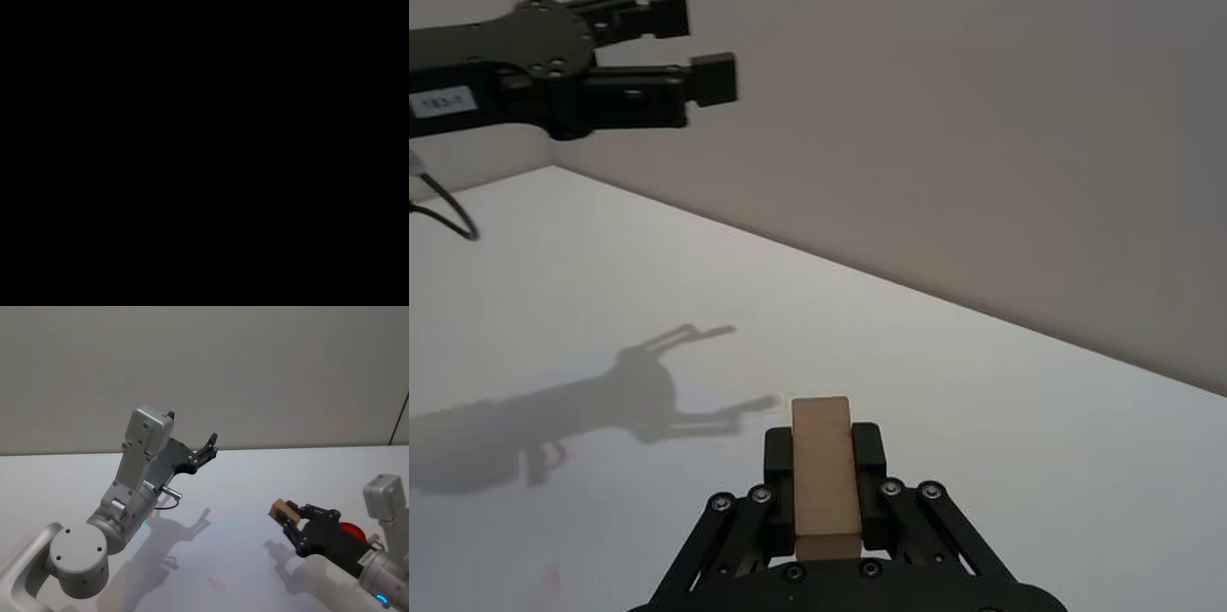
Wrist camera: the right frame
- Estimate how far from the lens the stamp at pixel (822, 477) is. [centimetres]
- Depth: 15.3cm.
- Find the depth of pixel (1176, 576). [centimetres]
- Somewhere near 26.5cm.
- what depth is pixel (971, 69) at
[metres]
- Looks like 0.381m.
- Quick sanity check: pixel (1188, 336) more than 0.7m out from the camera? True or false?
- False
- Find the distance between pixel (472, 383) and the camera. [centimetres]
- Roughly 37.1cm.
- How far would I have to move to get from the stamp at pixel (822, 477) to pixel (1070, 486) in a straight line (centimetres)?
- Estimated: 21.2cm.
